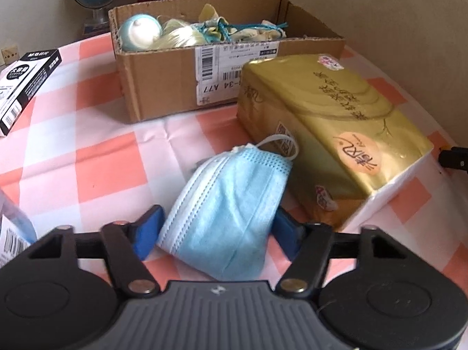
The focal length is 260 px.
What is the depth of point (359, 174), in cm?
11.8
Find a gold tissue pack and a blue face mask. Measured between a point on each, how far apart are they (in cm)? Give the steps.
Gold tissue pack: pixel (335, 131), depth: about 13.7 cm
Blue face mask: pixel (231, 211), depth: about 12.7 cm
Offset across the image: about 7.3 cm
Depth offset = 13.7 - 12.7 = 1.0 cm
Distance = sqrt(offset across the image^2 + depth offset^2) = sqrt(7.3^2 + 1.0^2) = 7.4 cm
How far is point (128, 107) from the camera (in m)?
0.20
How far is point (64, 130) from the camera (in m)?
0.21
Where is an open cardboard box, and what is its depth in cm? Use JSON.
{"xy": [221, 80], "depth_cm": 21.3}
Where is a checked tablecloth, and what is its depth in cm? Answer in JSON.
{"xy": [100, 166], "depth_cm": 18.8}
